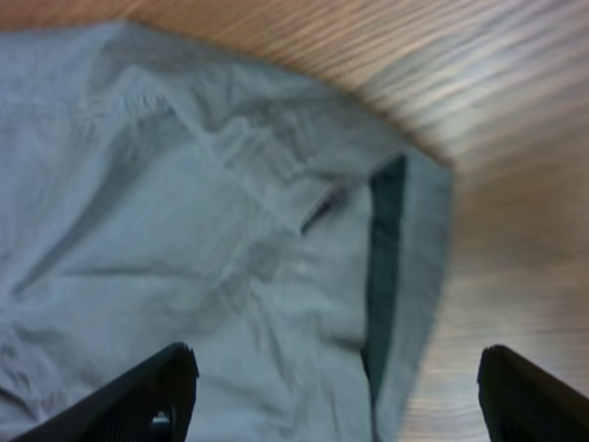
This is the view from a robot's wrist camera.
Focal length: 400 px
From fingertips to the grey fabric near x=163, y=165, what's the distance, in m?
roughly 0.22 meters
